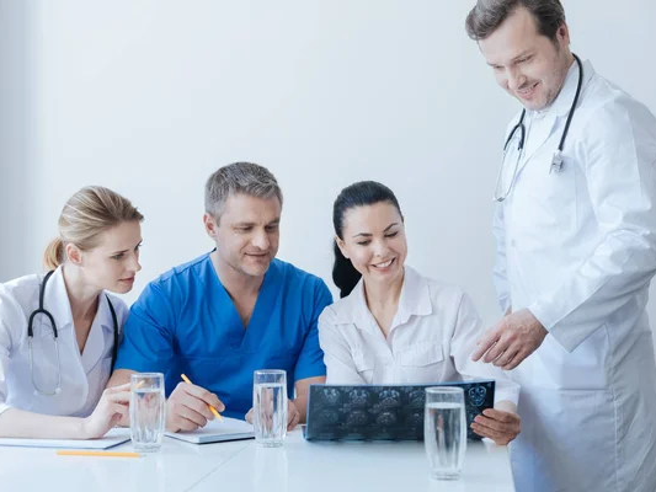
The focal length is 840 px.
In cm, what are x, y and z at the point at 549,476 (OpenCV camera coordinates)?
(48, 49, 181)

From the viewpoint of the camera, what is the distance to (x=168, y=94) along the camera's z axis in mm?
2753

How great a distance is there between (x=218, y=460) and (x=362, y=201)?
2.52ft

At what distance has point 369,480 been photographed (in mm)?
1320

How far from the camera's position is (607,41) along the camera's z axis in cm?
247

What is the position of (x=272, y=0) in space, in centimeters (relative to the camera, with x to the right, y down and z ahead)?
(-18, -78, 268)

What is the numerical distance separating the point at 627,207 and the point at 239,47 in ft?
4.88

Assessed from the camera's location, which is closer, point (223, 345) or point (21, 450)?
point (21, 450)

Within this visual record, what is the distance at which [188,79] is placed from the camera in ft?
8.98

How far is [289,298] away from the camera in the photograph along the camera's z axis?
2164 millimetres

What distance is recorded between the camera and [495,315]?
8.39 feet

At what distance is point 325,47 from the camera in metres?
2.65

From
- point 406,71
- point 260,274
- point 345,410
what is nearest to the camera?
point 345,410

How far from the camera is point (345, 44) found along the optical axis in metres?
2.64

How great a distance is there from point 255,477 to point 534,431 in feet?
2.49

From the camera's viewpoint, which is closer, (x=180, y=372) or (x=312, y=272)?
(x=180, y=372)

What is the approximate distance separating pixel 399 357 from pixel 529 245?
385 mm

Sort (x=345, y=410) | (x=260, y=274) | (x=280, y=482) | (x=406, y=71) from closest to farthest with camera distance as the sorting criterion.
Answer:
1. (x=280, y=482)
2. (x=345, y=410)
3. (x=260, y=274)
4. (x=406, y=71)

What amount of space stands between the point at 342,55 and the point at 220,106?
1.39 ft

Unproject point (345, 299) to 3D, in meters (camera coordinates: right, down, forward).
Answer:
(0.04, 0.13, 2.02)

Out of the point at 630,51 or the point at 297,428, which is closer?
the point at 297,428

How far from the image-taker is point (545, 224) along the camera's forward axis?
1.80 m

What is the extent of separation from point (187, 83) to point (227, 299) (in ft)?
3.05
